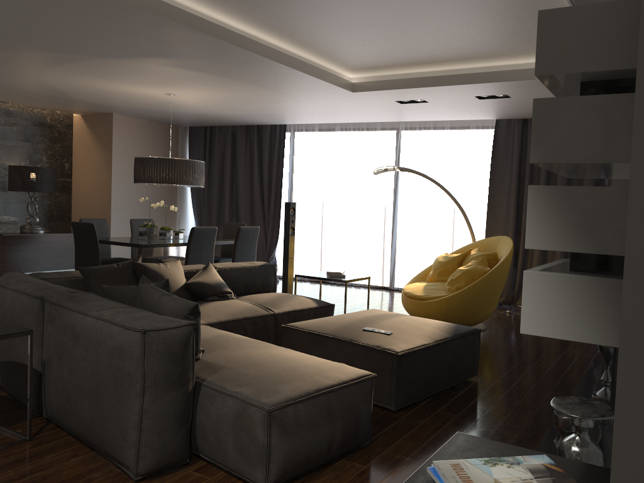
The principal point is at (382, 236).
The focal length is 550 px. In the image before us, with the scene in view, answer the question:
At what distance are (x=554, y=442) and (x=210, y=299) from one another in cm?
301

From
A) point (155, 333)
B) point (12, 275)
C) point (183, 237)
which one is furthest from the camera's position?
point (183, 237)

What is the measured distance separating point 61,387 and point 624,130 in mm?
2813

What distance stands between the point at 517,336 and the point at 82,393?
13.6ft

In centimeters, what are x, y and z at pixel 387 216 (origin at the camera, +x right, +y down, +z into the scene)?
(8, -31, 852)

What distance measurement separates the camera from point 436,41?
15.5 feet

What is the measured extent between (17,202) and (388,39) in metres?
6.48

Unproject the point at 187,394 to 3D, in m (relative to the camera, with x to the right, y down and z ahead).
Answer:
(-0.90, 0.73, 2.54)

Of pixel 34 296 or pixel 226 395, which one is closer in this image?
pixel 226 395

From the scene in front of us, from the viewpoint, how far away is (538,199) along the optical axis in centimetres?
115

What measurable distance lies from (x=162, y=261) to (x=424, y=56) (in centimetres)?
387

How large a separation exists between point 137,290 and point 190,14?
7.05 ft

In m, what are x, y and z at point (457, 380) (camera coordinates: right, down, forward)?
(0.53, 1.02, 3.90)

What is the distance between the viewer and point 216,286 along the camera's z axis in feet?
14.7

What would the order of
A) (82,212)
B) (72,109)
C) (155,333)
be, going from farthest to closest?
(82,212), (72,109), (155,333)

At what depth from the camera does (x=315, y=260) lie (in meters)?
9.04

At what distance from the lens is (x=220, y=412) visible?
98.3 inches

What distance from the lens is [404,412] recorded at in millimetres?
3388

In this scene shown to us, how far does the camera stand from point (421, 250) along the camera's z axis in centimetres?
836

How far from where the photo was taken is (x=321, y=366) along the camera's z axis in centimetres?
288

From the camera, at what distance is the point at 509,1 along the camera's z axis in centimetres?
377

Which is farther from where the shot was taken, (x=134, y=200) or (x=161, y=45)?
(x=134, y=200)
